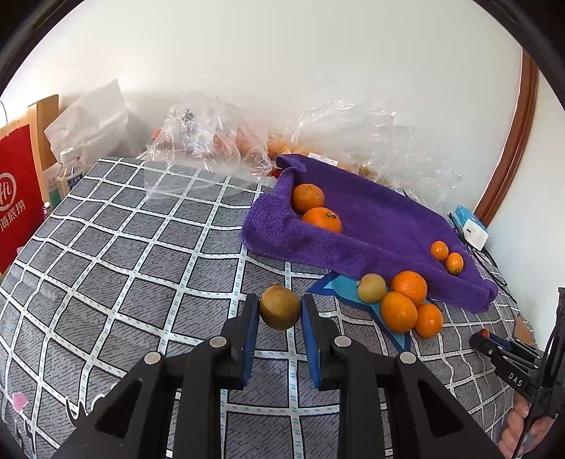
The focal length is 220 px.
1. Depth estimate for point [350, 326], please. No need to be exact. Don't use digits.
One hundred sixty-one millimetres.
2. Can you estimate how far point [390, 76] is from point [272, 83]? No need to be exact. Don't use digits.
Two hundred sixty-nine millimetres.
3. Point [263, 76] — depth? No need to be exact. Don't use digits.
Three hundred fifty-three millimetres.
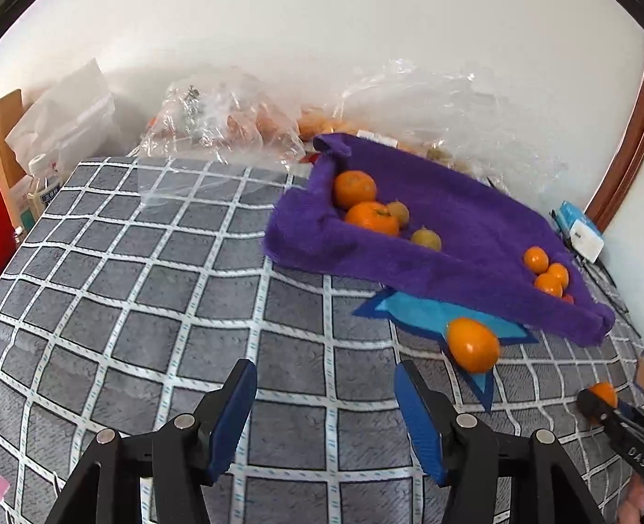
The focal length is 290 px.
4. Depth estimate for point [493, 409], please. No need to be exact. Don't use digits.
One hundred forty-one millimetres.
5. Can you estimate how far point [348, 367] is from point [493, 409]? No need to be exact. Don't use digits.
One hundred two millimetres.
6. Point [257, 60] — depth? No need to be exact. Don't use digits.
Three hundred sixty-nine millimetres.
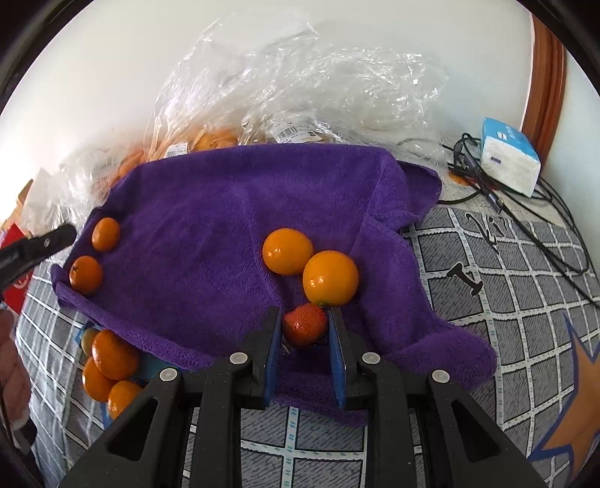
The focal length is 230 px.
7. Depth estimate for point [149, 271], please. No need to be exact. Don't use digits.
One hundred seventy-two millimetres.
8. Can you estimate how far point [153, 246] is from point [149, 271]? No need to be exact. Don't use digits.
Thirty millimetres.
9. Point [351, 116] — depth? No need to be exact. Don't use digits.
Two hundred fifty-three millimetres.
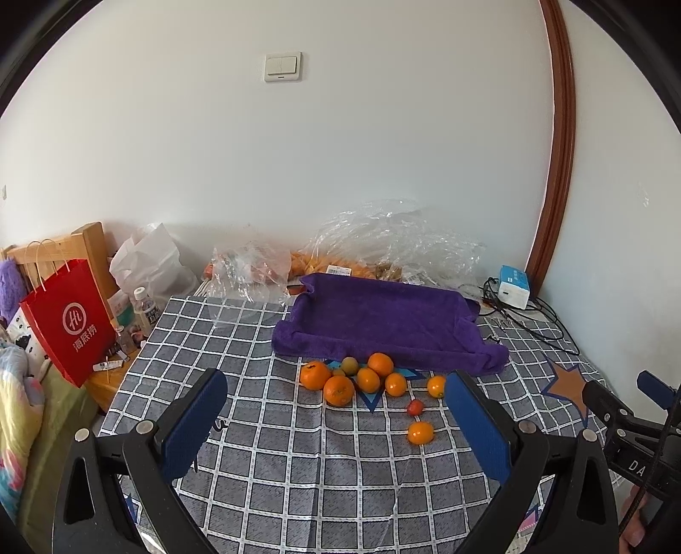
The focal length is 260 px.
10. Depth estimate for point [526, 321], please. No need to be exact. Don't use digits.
Five hundred eighteen millimetres.
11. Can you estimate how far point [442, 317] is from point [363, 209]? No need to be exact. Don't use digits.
Three hundred twenty millimetres.
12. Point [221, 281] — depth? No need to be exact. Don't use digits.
Four hundred ninety-two millimetres.
